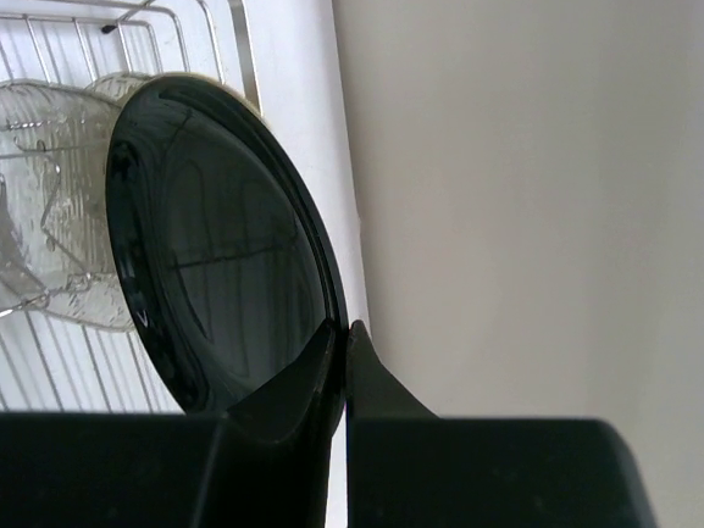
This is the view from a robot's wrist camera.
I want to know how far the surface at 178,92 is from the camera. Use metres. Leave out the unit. 0.163
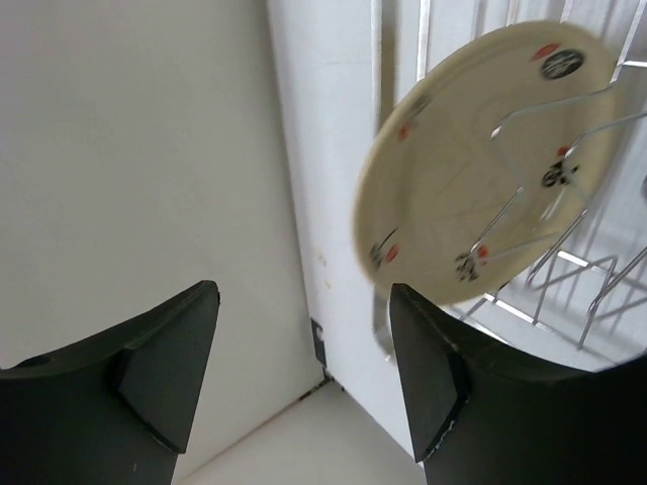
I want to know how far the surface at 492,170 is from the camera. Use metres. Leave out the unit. 0.197
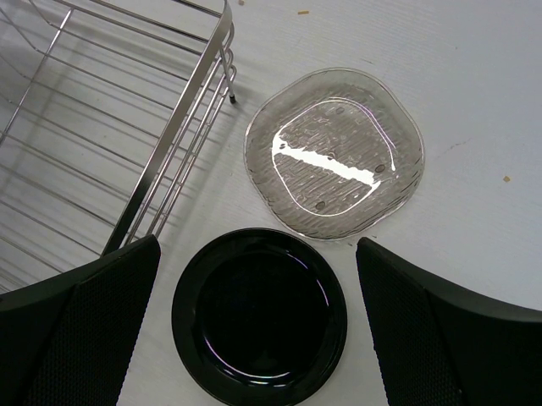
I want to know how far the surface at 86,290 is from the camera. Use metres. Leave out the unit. 0.090
